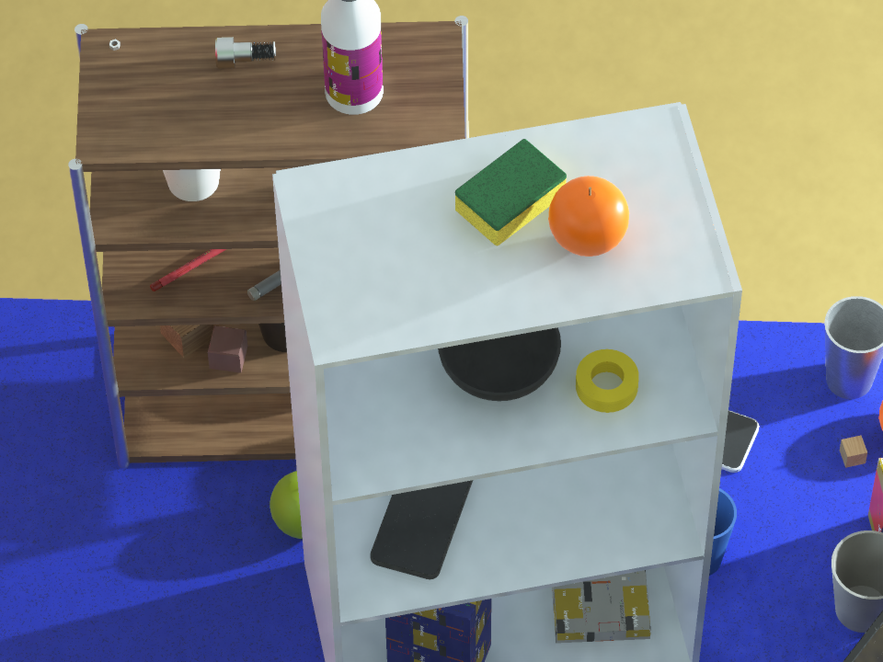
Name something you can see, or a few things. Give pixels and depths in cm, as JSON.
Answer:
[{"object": "sponge", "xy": [510, 191], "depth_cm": 316.1}]

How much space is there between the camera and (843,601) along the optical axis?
3.721 metres

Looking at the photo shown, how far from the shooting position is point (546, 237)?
317.0 centimetres

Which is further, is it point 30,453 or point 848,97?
point 848,97

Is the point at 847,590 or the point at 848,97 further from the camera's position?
the point at 848,97

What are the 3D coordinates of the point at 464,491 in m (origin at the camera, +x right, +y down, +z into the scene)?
(0.023, 0.164, 3.575)

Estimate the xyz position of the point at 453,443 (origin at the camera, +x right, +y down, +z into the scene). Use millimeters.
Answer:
(12, 108, 3334)

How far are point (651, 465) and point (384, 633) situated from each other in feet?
1.230

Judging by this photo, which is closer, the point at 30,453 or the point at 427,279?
the point at 427,279

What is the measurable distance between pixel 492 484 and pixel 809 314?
142.9 cm

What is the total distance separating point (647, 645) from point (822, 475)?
29.6 centimetres

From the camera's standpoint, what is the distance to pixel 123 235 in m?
3.541

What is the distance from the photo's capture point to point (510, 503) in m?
3.576

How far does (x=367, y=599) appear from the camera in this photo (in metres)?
3.516

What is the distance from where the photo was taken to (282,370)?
378.0 centimetres

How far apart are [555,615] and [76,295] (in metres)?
1.406

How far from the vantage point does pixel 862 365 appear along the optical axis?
3.860 metres

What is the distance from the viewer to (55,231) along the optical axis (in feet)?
16.454
